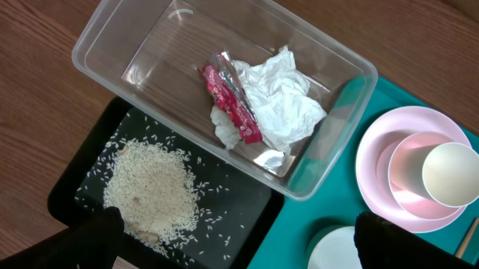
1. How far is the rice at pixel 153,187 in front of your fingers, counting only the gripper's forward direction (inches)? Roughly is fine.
8 in
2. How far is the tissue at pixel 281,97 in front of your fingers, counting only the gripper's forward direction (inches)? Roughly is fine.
10 in
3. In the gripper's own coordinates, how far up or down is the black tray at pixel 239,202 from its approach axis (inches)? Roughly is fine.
7 in down
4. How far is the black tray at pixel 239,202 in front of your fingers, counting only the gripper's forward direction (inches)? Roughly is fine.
8 in
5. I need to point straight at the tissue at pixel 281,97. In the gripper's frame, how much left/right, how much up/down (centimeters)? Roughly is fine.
6 cm to the right, 3 cm down
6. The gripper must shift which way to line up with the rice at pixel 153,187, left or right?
left
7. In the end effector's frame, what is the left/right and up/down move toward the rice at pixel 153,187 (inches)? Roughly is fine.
5 in to the left, 6 in down
